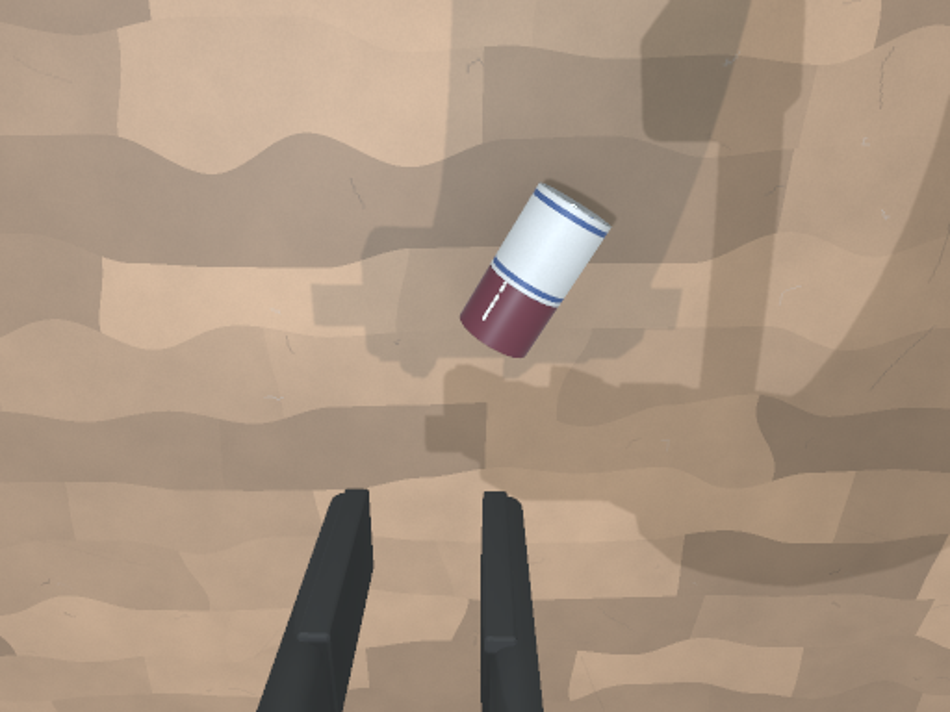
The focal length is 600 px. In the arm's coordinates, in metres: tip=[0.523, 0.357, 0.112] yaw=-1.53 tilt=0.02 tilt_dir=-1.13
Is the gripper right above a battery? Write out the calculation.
Battery: pixel (533, 271)
Spot straight below the gripper: (439, 373)
Offset right in the picture: about 0.029 m
Offset up in the picture: about 0.046 m
Picture right, in the arm's axes = (cos(yaw), sin(yaw)) = (cos(-1.53), sin(-1.53)) = (0.041, -0.999)
Picture up, in the arm's axes = (-sin(yaw), cos(yaw)) = (0.999, 0.041)
Move = offset right * picture right + offset up * picture up = 0.029 * (0.041, -0.999) + 0.046 * (0.999, 0.041) = (0.047, -0.027) m
Goal = tip + move = (0.523, 0.357) + (0.047, -0.027) = (0.570, 0.330) m
Distance to move = sqrt(0.047^2 + (-0.027)^2) = 0.054 m
Lined up (within 0.02 m)? 0.054 >= 0.02, so no
